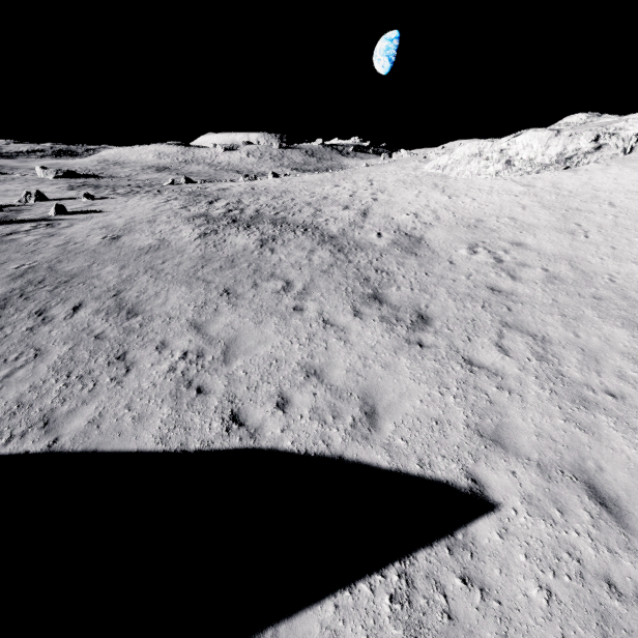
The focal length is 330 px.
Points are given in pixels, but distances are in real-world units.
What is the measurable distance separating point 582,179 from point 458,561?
21.8 m

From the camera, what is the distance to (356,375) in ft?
26.8

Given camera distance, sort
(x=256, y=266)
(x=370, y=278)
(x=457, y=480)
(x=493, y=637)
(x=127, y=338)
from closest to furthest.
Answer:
1. (x=493, y=637)
2. (x=457, y=480)
3. (x=127, y=338)
4. (x=370, y=278)
5. (x=256, y=266)

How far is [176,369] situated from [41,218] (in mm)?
21331

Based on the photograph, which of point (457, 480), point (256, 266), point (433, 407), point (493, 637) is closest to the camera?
point (493, 637)

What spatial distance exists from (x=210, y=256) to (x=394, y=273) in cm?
804

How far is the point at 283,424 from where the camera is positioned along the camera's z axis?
7.02 metres

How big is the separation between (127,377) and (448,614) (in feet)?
25.9

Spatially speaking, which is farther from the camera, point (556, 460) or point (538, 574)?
point (556, 460)

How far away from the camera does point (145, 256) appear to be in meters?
14.7

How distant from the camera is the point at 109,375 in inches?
324

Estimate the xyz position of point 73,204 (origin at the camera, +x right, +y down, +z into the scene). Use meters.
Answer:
(-21.80, -10.14, 29.36)

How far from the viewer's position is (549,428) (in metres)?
6.64

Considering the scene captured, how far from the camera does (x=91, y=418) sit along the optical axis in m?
7.13

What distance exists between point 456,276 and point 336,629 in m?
10.9

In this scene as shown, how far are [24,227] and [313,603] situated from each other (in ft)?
78.5

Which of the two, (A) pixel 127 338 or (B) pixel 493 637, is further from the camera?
(A) pixel 127 338

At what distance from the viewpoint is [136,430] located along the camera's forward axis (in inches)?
272

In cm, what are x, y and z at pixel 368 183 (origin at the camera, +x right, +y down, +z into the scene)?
(432, -1184, 2919)

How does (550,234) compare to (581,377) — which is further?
(550,234)

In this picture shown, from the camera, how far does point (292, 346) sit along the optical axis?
918 cm

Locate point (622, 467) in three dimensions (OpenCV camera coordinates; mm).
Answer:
(5395, 2638, 5885)

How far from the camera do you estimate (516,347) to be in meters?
8.73
